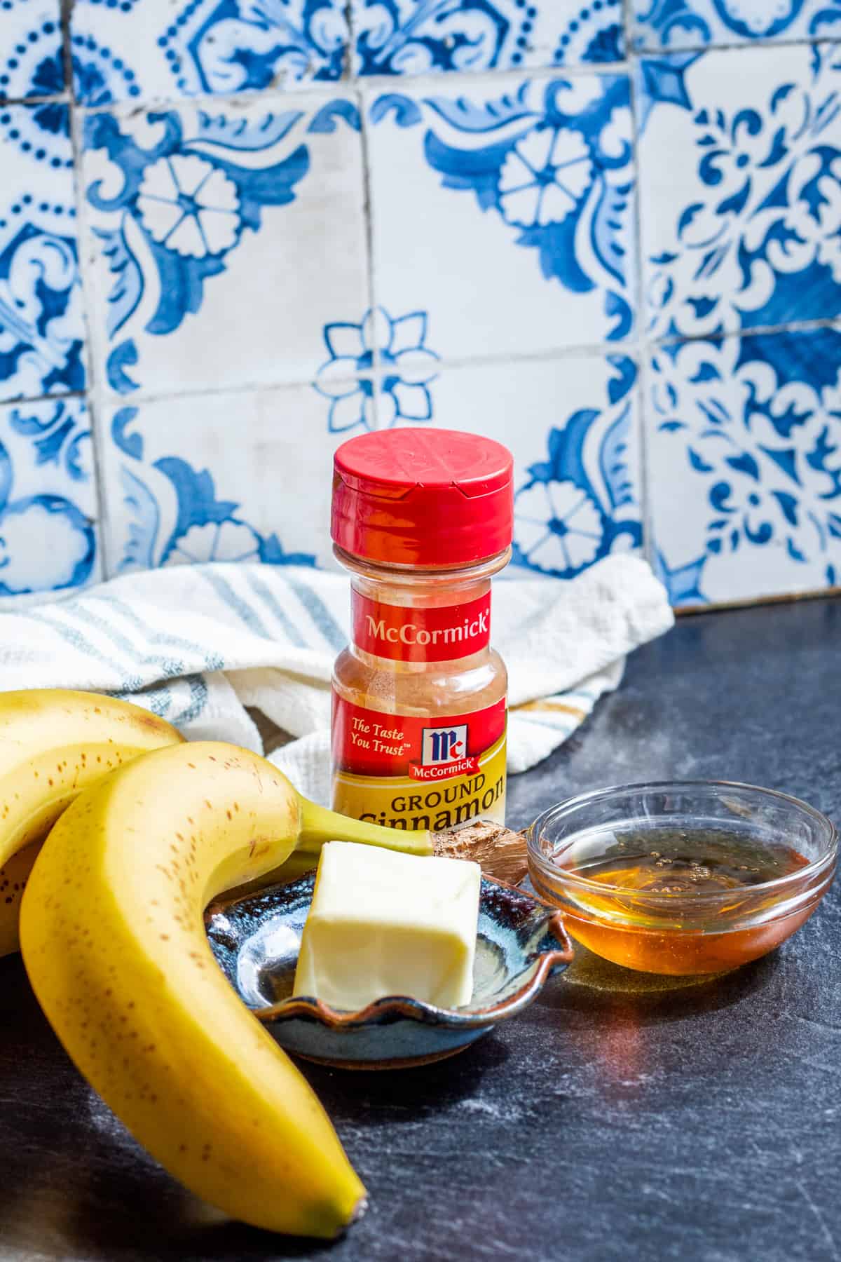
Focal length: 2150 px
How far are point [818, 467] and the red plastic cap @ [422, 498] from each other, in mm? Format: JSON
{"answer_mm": 279}
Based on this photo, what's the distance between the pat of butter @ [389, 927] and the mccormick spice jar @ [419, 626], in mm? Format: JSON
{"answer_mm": 94}
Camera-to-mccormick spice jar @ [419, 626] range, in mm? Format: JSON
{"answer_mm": 555}
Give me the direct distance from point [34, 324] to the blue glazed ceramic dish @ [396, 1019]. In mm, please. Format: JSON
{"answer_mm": 292}
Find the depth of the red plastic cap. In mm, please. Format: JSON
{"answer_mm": 533}
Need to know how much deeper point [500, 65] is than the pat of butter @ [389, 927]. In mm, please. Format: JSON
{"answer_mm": 204}
